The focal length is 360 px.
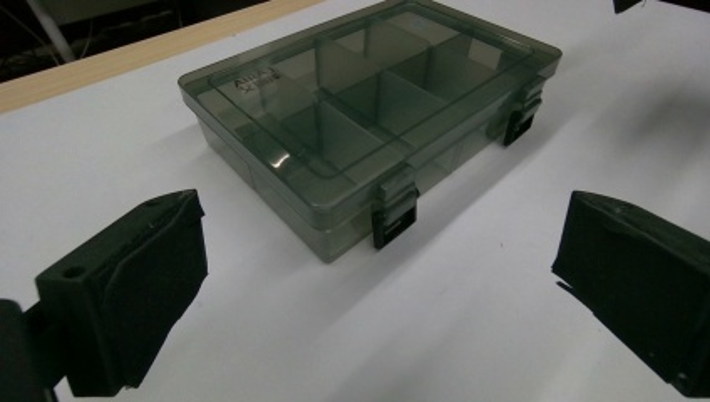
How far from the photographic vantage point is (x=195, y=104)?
7.83 inches

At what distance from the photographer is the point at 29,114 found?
259 millimetres

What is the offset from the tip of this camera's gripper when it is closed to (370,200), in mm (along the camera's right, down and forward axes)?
(-3, -2, 49)

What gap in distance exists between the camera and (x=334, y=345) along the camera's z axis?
153 millimetres

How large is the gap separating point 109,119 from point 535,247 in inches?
11.31

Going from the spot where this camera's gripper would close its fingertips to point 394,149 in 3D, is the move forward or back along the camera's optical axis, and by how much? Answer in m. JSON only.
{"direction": "forward", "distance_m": 0.057}

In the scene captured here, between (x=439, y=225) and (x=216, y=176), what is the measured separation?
0.439ft

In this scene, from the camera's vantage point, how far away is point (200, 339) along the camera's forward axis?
154 millimetres

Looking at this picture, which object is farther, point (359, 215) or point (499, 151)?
point (499, 151)

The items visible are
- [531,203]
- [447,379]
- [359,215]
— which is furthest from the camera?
[531,203]

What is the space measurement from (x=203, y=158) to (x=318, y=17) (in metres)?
0.218

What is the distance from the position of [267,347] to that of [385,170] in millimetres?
91

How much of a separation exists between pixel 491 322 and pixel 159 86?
28.6cm

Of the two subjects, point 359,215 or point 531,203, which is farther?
point 531,203

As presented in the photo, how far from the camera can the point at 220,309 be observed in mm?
163

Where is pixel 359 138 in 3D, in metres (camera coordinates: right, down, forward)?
(0.002, -0.031, 0.181)

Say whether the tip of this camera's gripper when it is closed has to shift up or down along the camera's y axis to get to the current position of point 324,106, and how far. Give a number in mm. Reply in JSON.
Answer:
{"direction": "up", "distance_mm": 53}

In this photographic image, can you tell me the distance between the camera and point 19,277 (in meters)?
0.173

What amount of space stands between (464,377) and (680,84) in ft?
1.015

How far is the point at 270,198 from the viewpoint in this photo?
0.193 meters

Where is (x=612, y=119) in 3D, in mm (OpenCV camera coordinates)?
(184, -58, 258)

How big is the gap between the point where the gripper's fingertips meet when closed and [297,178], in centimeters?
5.8

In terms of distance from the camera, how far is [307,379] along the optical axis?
144 mm

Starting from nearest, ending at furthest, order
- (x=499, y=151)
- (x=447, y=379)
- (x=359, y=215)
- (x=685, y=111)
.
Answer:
(x=447, y=379)
(x=359, y=215)
(x=499, y=151)
(x=685, y=111)

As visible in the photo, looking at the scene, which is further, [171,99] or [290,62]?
[171,99]

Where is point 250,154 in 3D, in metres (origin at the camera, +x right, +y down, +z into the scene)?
(-0.049, -0.022, 0.170)

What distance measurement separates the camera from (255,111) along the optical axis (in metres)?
0.190
